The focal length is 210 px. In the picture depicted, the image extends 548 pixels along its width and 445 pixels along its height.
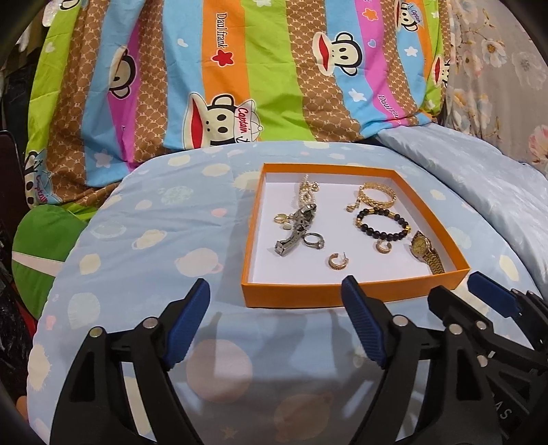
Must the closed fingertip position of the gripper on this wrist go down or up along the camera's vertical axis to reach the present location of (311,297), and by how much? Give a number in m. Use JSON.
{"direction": "down", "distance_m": 0.018}

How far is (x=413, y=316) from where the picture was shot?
135 millimetres

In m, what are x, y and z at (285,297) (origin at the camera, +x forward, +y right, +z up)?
(0.141, 0.008, -0.052)

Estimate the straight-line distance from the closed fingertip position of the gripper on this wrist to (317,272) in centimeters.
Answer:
6.4

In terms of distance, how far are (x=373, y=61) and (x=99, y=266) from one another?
0.942m

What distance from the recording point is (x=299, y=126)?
1.793 feet

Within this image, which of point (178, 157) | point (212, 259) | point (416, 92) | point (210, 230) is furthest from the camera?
point (416, 92)

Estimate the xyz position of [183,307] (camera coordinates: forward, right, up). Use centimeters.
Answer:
(7.8, -3.8, -3.6)

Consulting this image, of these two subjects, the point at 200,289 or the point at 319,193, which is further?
the point at 319,193

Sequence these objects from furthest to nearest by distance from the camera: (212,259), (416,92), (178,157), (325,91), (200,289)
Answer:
(416,92) → (325,91) → (178,157) → (212,259) → (200,289)

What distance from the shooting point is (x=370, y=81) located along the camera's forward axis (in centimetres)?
57.0

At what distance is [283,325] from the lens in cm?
14.2

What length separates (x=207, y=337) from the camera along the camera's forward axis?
0.434 feet

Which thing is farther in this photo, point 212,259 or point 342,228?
point 342,228

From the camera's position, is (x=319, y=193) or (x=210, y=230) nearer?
(x=210, y=230)

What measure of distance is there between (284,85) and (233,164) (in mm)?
334

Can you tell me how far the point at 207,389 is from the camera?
0.101 metres

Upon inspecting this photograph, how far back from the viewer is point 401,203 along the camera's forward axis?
0.867ft

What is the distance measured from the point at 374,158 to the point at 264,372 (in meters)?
0.444

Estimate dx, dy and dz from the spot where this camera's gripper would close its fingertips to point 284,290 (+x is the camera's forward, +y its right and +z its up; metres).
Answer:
(0.004, 0.007, -0.010)

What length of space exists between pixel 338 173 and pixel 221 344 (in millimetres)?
268

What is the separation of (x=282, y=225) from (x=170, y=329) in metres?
0.178

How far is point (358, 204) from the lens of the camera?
0.256 m

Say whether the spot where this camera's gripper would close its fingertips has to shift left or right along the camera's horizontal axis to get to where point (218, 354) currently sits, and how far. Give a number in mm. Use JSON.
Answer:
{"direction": "left", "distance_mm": 38}

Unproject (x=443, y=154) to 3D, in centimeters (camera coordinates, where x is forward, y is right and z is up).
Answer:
(39.5, 44.2, 17.8)

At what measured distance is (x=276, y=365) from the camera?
0.117 meters

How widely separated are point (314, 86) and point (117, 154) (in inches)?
24.39
